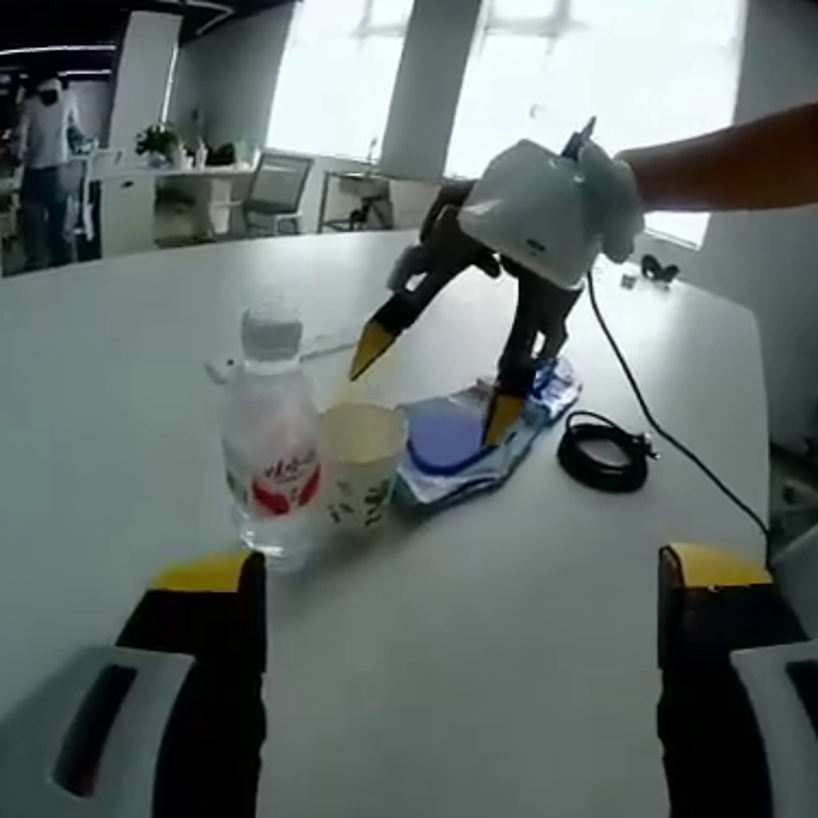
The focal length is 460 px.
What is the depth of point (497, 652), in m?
0.25
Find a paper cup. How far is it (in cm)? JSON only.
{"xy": [359, 435], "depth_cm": 30.9}
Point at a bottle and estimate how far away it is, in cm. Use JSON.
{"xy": [267, 402], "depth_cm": 22.2}
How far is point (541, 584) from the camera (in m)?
0.31
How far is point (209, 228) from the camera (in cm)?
308.8
